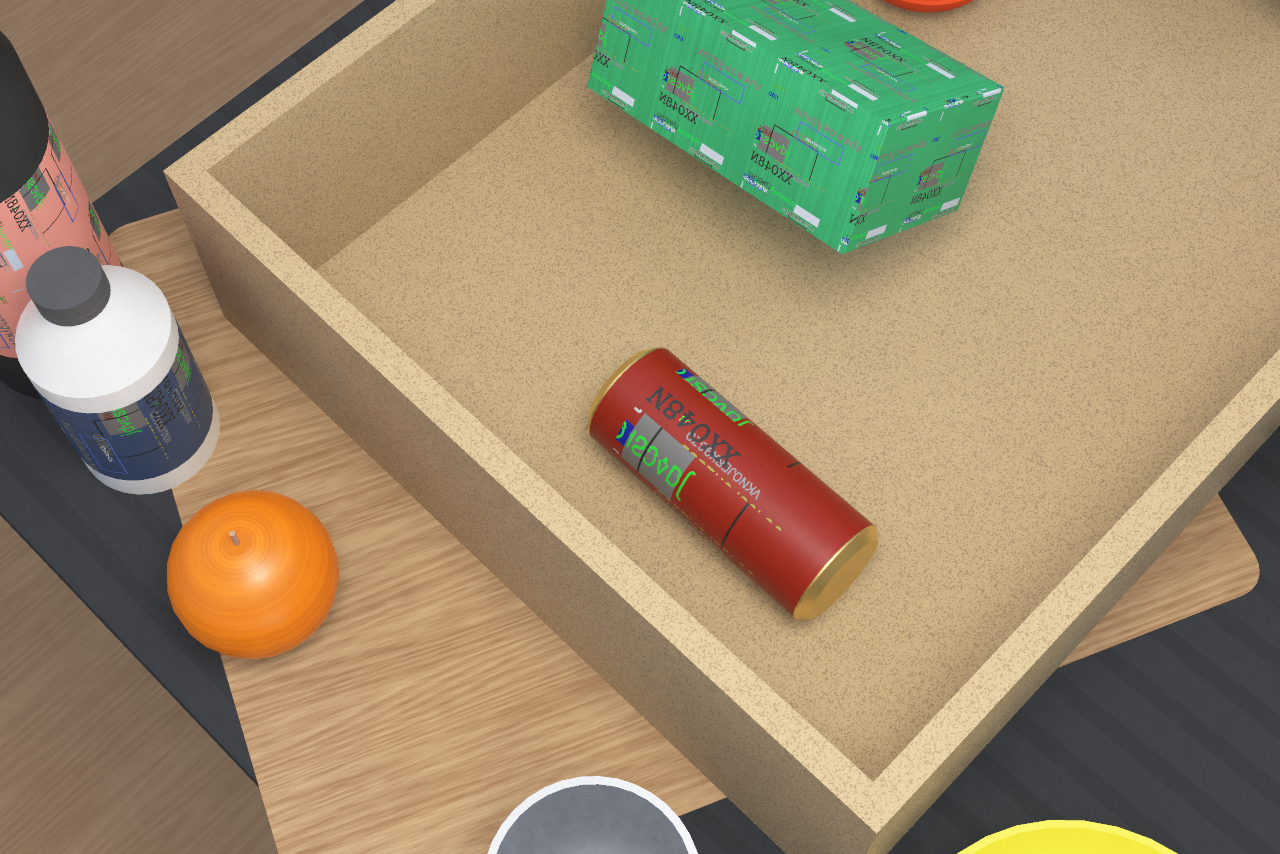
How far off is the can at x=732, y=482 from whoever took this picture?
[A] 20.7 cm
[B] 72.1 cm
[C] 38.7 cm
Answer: [B] 72.1 cm
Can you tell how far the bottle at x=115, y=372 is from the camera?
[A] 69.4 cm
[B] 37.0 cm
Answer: [A] 69.4 cm
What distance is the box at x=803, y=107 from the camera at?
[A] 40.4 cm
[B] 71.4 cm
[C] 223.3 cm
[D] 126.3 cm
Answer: [B] 71.4 cm
